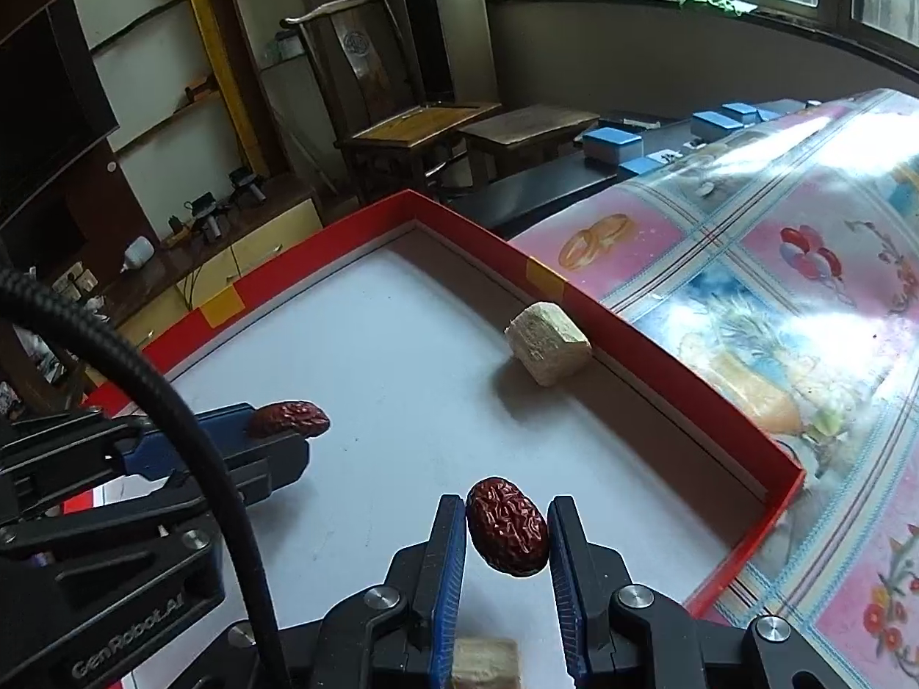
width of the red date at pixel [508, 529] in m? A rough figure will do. 0.02 m.
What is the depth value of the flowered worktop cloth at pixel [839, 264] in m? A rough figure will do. 0.21 m.
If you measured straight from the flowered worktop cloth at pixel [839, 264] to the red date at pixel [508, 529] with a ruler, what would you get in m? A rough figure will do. 0.26 m.
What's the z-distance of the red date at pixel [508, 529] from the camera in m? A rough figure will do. 0.11 m.
